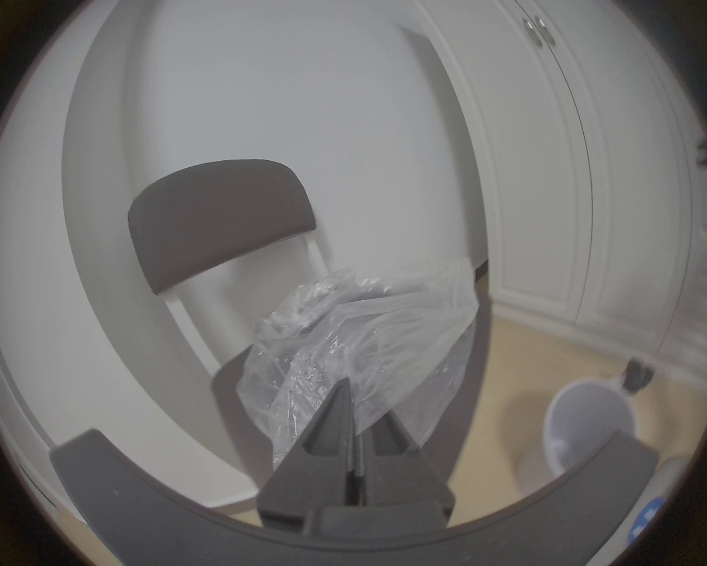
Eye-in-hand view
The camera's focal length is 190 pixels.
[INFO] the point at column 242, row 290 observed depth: 19 inches
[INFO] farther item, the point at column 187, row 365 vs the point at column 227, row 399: The point at column 187, row 365
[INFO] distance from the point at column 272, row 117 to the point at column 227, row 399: 27 inches
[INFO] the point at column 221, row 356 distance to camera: 19 inches
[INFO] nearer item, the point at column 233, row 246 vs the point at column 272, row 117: The point at column 233, row 246
